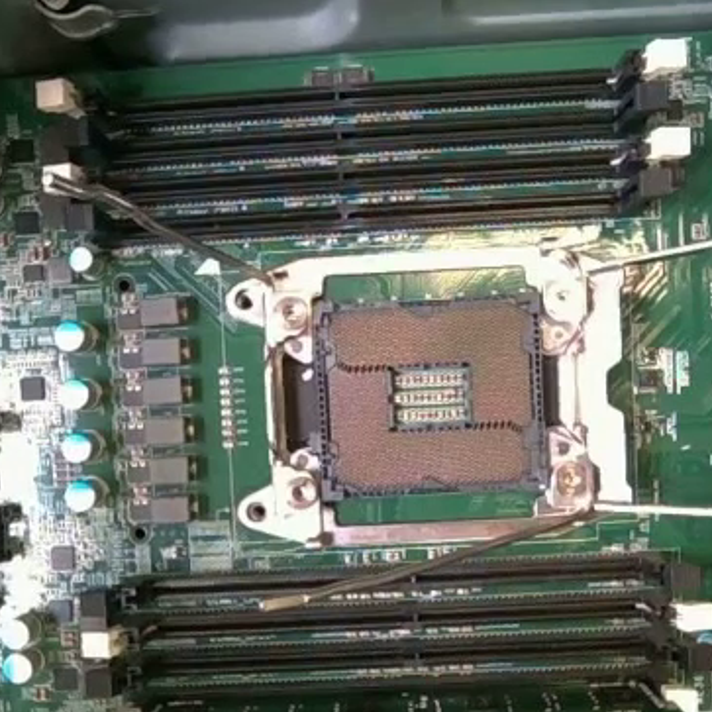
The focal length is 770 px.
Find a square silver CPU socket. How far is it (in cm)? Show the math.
Pixel: (422, 397)
Endpoints: (267, 404), (606, 384)
Size in the image = √((606 - 267)² + (404 - 384)²) = 340 px
Real size ≈ 8.6 cm
Distance = focal length × real size / size in the image = 770 × 8.6 / 340 = 19.5 cm
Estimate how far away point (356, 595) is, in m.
0.207
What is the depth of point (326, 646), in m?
0.207
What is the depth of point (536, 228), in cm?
20.1
